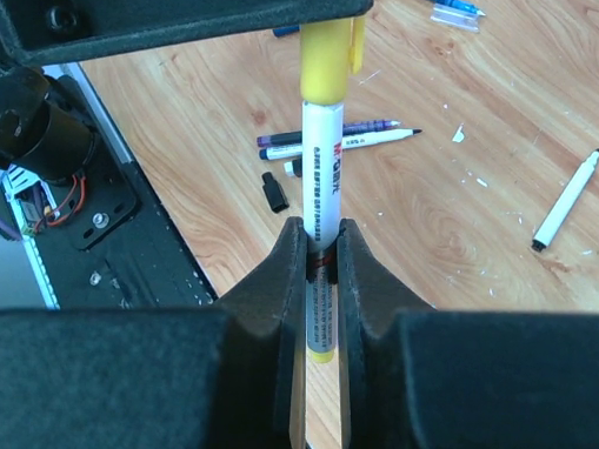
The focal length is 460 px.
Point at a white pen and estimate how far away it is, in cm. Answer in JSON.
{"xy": [573, 188], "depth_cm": 31.2}
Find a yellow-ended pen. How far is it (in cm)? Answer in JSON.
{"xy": [330, 44], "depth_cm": 9.2}
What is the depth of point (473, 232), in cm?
32.7
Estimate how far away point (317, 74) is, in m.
0.096
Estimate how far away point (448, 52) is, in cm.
38.6
